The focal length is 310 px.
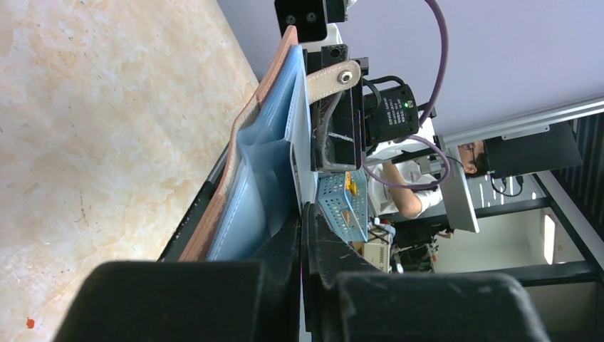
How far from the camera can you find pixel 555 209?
395.1cm

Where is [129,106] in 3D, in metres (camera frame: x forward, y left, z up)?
(0.353, 0.205, 0.074)

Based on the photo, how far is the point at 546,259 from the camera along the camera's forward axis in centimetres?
397.0

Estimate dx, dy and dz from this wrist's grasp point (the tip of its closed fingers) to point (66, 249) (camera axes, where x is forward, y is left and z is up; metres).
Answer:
(0.111, 0.206, -0.048)

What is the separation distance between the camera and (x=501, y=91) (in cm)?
68.9

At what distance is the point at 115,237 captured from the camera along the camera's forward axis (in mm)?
301

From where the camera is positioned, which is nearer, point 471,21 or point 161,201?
point 161,201

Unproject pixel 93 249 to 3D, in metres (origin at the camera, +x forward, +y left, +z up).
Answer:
(0.281, 0.197, -0.072)

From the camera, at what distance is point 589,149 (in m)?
3.50

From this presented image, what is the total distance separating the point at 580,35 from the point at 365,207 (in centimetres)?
66.0

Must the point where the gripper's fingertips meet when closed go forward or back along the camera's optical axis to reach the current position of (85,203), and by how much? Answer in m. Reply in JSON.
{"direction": "forward", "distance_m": 0.133}

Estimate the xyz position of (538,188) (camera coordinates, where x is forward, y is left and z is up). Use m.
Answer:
(4.127, -3.131, -0.236)

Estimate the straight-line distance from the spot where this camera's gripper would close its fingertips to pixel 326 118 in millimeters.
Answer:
83

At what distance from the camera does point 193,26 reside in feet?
1.66

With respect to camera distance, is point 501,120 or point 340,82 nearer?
point 340,82

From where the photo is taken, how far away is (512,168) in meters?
0.85

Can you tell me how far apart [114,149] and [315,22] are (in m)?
0.24

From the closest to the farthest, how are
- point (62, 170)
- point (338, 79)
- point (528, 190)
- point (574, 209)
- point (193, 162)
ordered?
point (338, 79), point (62, 170), point (193, 162), point (574, 209), point (528, 190)

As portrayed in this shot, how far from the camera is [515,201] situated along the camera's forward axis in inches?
165.97

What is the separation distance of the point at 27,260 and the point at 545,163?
1.04 metres

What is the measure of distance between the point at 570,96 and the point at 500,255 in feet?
13.95

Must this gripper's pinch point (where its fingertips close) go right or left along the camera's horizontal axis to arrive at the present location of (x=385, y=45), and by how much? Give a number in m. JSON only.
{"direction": "right", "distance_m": 0.169}

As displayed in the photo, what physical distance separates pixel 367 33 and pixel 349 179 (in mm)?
494

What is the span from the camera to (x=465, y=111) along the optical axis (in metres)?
0.73

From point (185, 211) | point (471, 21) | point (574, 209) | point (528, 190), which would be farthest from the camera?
point (528, 190)

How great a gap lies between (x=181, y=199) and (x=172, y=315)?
39.6cm

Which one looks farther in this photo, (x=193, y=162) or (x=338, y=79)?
(x=193, y=162)
